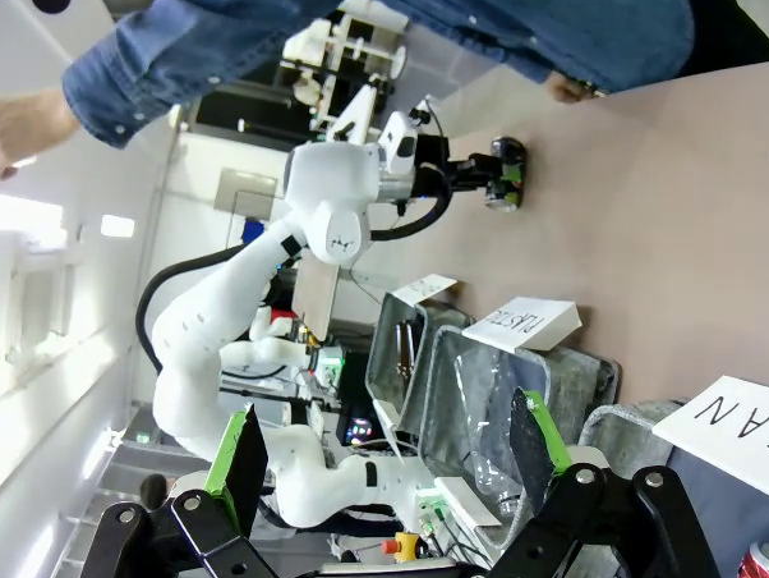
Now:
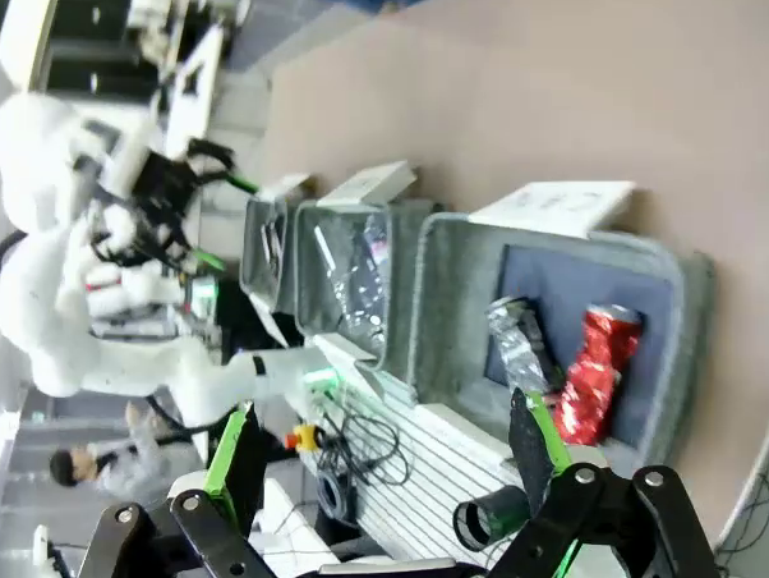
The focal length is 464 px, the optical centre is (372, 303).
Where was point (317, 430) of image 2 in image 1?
[420, 542]
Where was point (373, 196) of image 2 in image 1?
[530, 343]
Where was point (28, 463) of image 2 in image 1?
[121, 481]
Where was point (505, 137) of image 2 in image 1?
[699, 299]
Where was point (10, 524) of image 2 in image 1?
[86, 535]
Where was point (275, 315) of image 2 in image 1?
[397, 432]
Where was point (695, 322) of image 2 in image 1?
out of view
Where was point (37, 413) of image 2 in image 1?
[142, 435]
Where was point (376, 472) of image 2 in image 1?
out of view
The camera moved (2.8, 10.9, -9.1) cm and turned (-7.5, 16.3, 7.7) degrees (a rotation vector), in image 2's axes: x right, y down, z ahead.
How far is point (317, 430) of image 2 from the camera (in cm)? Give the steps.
In image 1: (420, 542)
Lens distortion: too large to triangulate
Depth by eye ~ 119.3 cm
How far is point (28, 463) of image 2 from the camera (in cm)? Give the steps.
In image 1: (121, 481)
Lens distortion: too large to triangulate
Depth by eye ~ 328.2 cm
